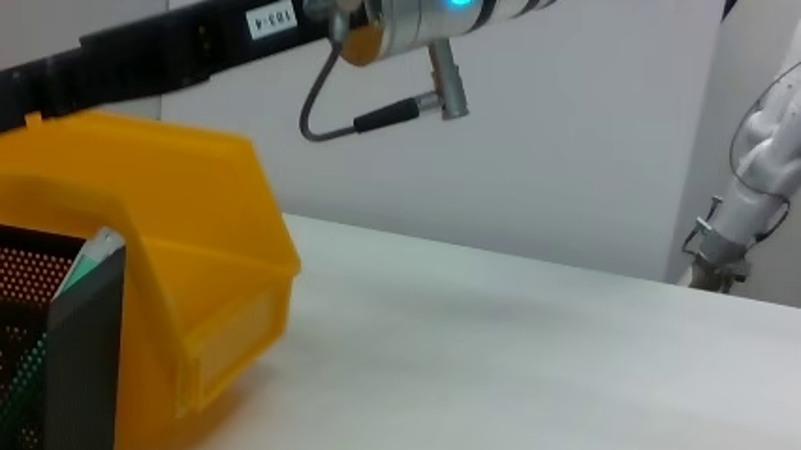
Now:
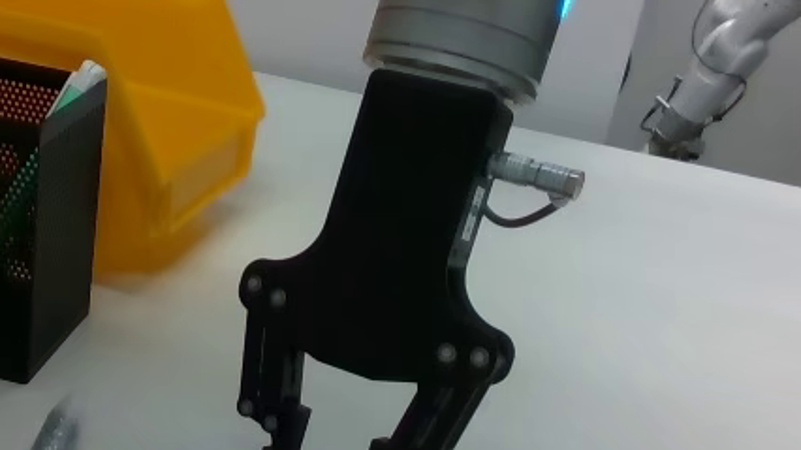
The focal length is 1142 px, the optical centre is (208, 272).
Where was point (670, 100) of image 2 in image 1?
[710, 221]
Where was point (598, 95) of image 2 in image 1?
[653, 229]
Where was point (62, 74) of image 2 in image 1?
[76, 242]
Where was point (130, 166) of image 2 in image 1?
[154, 338]
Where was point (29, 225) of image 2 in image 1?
[37, 420]
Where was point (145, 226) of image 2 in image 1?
[172, 404]
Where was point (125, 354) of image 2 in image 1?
out of view
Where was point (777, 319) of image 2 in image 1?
out of view
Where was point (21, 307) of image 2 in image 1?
out of view
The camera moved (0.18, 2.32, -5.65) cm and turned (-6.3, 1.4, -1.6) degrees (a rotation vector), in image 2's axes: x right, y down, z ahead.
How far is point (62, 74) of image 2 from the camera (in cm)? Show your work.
Same point in image 1: (76, 242)
Lens distortion: small
Without the rotation = (76, 242) rotated by (6.3, -1.4, 1.6) degrees = (49, 111)
Parallax in y = 111 − 74 = 37 px
Pixels from centre = 111 − 272 = -161 px
Depth = (focal length × move down − pixels from centre × move ahead) / parallax = (1142 × 2.32 − (-161) × (-5.65)) / 37 = (2649.44 − 909.65) / 37 = 1739.79 / 37 = 47.0 cm
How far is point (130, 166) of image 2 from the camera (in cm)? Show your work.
Same point in image 1: (154, 338)
Lens distortion: small
Without the rotation = (154, 338) rotated by (6.3, -1.4, 1.6) degrees = (126, 210)
Parallax in y = 210 − 166 = 44 px
Pixels from centre = 210 − 272 = -62 px
Depth = (focal length × move down − pixels from centre × move ahead) / parallax = (1142 × 2.32 − (-62) × (-5.65)) / 44 = (2649.44 − 350.3) / 44 = 2299.14 / 44 = 52.3 cm
